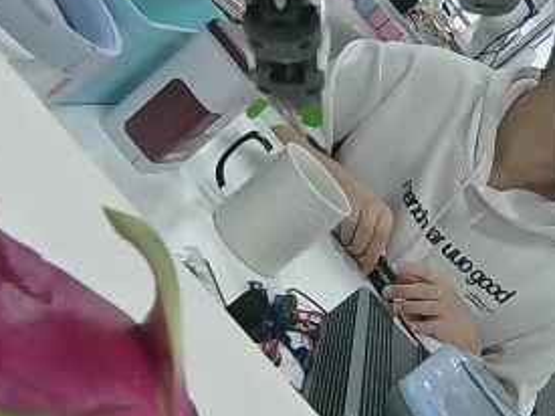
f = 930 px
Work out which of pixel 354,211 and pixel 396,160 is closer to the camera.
Pixel 354,211.
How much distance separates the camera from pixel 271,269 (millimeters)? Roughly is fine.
Around 841 mm.
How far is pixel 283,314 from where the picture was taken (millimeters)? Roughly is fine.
Around 743 mm.
